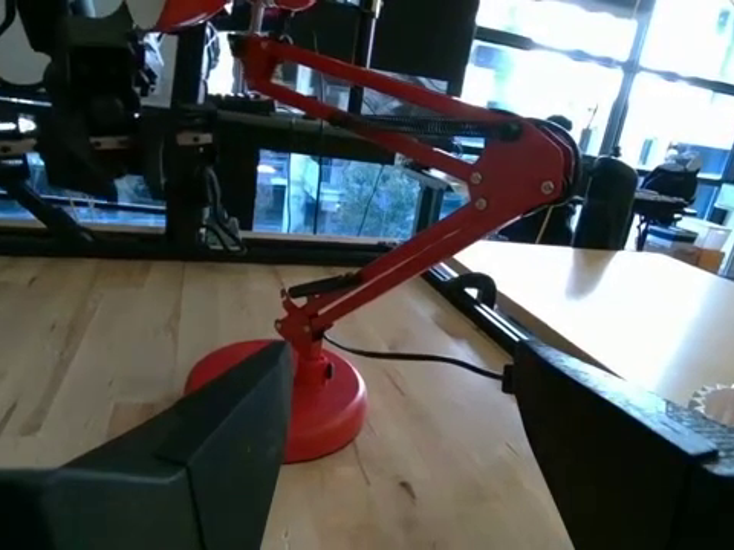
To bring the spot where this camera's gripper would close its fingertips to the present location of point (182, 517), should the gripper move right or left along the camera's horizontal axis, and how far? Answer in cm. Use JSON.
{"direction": "left", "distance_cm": 3.0}

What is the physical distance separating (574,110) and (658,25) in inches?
34.10

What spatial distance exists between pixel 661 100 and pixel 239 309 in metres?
4.571

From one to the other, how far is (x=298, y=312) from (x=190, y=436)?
30.3cm

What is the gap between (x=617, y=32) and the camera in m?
3.766

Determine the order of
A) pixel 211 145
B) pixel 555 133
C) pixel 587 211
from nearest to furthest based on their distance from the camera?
pixel 555 133, pixel 211 145, pixel 587 211

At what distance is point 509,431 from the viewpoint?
1.413 ft

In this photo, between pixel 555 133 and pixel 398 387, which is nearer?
pixel 555 133

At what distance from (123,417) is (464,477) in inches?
10.26

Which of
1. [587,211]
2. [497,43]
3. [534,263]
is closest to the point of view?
[534,263]

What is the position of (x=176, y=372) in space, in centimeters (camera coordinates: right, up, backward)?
(-17.2, -8.8, -44.4)

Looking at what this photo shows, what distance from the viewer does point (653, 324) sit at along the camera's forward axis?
2.462 feet

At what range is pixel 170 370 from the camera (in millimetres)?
445

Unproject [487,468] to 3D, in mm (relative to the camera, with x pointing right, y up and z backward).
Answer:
(92, -148, -379)

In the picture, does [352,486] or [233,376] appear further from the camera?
[352,486]

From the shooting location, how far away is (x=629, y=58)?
386.4cm

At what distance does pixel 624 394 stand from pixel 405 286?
2.216 ft

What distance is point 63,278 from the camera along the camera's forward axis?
0.606m

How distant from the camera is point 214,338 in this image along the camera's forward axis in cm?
51.4

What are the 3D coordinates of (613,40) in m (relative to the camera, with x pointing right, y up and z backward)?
(1.875, 1.786, -3.781)

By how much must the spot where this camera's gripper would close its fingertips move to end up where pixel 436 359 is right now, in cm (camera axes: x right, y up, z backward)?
(6.6, -7.3, -42.8)

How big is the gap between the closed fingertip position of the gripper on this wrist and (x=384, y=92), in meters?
0.223

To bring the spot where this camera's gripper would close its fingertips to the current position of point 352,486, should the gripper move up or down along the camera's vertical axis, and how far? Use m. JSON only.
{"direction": "down", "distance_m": 0.127}

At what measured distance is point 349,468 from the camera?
1.171 feet

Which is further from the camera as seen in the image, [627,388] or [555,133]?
[555,133]

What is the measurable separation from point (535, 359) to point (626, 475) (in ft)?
0.094

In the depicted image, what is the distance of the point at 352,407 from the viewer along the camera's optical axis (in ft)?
1.263
